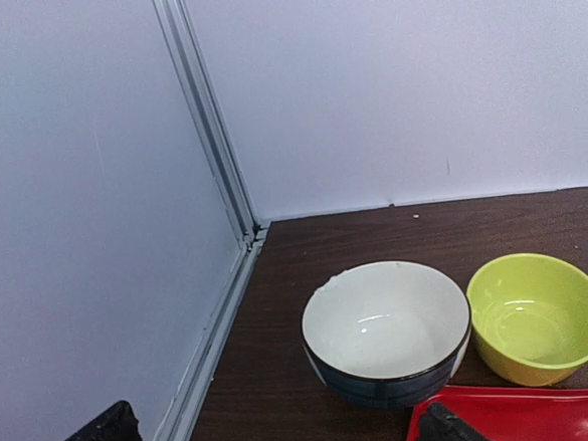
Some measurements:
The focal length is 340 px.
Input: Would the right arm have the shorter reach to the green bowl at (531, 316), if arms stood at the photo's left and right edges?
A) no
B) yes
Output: B
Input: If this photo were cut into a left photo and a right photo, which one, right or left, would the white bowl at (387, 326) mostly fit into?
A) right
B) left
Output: A
